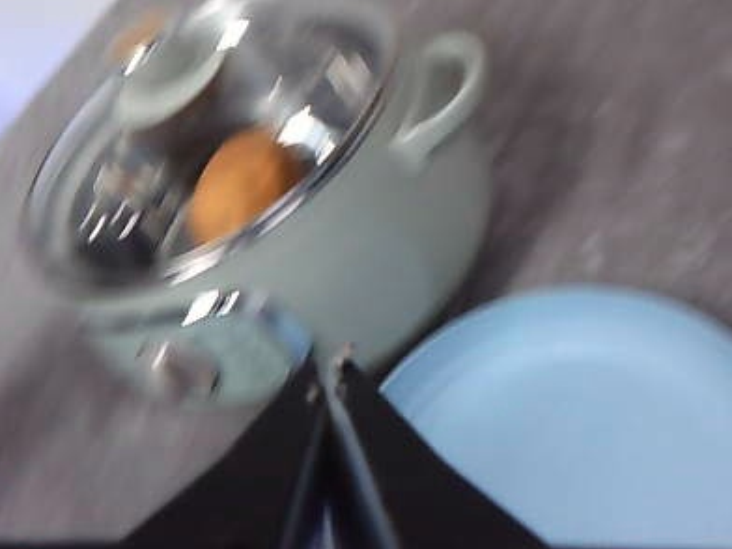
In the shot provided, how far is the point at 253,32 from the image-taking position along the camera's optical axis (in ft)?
1.641

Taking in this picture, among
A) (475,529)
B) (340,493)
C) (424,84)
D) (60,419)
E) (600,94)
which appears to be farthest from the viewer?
(60,419)

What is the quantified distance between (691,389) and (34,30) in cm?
118.7

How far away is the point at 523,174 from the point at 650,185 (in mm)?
76

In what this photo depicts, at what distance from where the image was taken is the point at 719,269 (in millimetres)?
404

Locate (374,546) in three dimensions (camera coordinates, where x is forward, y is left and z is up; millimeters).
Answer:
(90, -1, -28)

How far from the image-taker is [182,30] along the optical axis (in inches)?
16.31

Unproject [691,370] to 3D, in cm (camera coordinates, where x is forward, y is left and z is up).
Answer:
(37.0, -13.8, -4.1)

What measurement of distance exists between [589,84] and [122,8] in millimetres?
675

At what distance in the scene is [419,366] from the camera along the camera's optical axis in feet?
1.383

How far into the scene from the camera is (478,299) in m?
0.460

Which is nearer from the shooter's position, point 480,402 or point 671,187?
point 480,402

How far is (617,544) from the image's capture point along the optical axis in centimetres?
34.7

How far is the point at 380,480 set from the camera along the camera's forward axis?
0.094m

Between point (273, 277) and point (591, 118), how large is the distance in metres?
0.235

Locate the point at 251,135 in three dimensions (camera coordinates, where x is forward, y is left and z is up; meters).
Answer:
(0.472, 0.065, 0.079)

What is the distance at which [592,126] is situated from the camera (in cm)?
49.7

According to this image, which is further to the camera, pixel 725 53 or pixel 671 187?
pixel 725 53

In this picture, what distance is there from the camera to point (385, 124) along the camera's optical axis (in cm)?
37.8

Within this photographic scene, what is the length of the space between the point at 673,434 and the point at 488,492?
0.271 feet

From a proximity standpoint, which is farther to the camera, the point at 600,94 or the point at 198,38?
the point at 600,94

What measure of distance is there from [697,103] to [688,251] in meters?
0.102

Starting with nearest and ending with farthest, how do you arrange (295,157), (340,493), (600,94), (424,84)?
(340,493)
(424,84)
(295,157)
(600,94)
